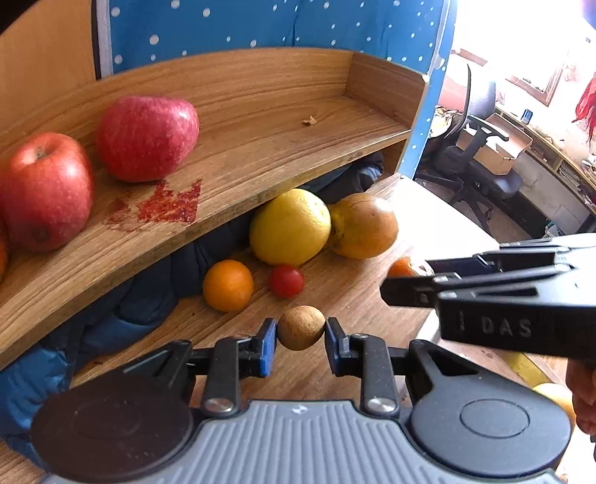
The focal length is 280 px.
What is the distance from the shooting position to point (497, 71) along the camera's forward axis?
4.300 ft

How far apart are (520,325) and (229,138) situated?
227mm

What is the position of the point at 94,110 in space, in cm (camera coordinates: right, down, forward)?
(-14.3, -10.2, 13.1)

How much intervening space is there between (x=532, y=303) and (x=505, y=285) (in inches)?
0.87

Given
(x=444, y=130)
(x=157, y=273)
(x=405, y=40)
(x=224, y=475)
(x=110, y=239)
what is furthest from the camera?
(x=444, y=130)

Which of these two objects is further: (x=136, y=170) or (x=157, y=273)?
(x=157, y=273)

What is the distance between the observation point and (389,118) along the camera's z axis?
29.4 centimetres

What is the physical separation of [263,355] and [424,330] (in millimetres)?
132

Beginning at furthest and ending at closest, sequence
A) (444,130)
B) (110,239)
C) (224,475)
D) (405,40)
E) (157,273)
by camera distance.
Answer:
1. (444,130)
2. (405,40)
3. (157,273)
4. (110,239)
5. (224,475)

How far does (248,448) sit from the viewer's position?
4.7 cm

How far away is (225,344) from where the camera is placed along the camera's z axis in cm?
9.3

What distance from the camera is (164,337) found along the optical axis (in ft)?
0.550

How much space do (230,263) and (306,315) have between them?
0.065m

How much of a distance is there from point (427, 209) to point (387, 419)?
0.292 meters

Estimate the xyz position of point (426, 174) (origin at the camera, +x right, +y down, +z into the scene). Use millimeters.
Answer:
(840, -548, 1637)

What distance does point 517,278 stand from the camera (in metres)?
0.086

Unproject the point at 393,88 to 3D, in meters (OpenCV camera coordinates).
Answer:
(0.111, -0.202, 0.271)

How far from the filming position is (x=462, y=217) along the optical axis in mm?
300

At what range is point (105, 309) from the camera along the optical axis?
13.5 cm

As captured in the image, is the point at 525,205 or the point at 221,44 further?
the point at 525,205

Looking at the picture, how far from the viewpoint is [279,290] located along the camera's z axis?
0.629 ft

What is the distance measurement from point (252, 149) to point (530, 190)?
7.832 ft

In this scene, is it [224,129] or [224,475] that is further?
[224,129]
